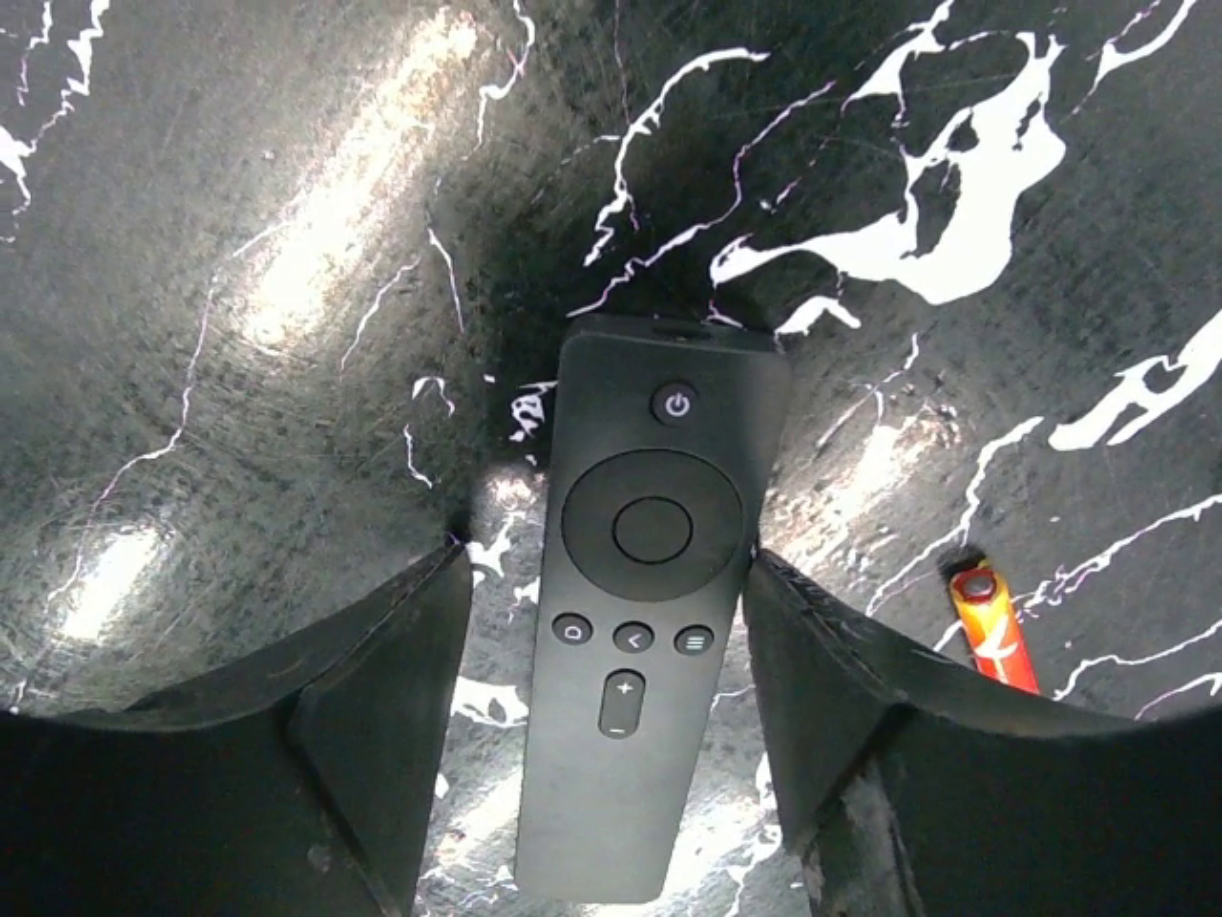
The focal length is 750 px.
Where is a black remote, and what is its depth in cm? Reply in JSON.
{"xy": [640, 612], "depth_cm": 14.2}
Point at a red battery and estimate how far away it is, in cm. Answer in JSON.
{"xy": [993, 619], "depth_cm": 15.1}
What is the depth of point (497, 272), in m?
0.125
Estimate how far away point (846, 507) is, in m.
0.149
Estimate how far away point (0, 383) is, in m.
0.133
